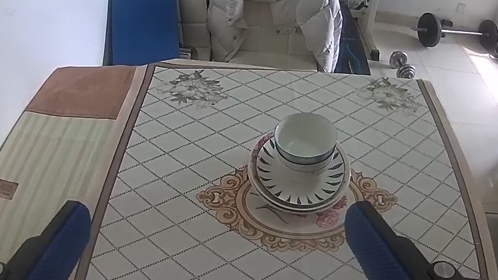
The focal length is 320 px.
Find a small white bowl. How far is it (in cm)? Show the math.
Position in the image: (303, 136)
Opposite edges: (274, 142), (336, 142)
Span in pixels = 336 - 274 = 62 px
Physical span: about 11.2 cm
Distance from the camera = focal length * physical span / span in pixels = 320 * 11.2 / 62 = 57.8 cm
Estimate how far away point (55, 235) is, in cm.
9.0
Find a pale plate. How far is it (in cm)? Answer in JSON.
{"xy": [295, 192], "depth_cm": 57.2}
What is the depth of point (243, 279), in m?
0.484
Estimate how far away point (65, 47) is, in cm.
100.1
